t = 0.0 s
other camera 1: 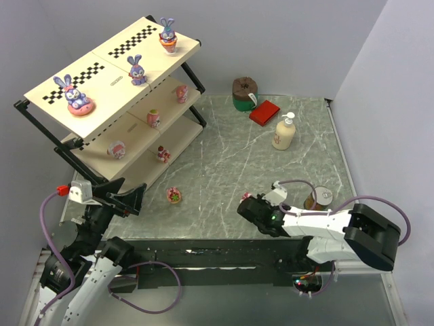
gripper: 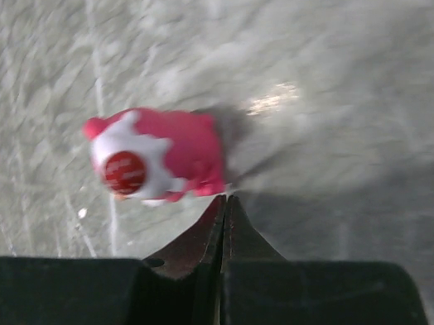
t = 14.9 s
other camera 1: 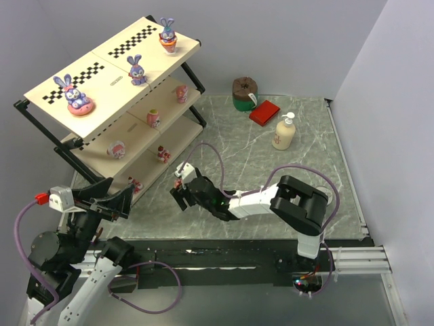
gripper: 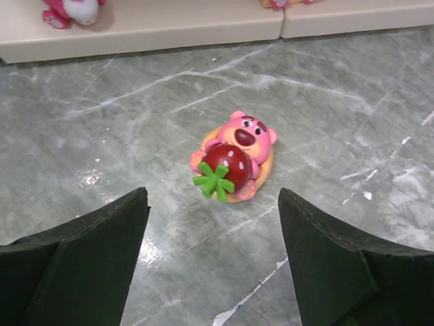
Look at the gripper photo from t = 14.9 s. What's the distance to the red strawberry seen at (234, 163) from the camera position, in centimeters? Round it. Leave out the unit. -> 15
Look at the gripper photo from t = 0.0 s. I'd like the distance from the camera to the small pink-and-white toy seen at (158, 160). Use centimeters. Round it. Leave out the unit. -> 11
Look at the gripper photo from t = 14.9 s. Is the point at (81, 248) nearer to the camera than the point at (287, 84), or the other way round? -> point at (81, 248)
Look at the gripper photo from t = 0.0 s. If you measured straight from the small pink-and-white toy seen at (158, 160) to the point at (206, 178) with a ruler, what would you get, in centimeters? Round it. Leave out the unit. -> 4
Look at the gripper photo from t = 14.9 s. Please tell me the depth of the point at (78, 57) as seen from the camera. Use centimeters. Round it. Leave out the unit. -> 23
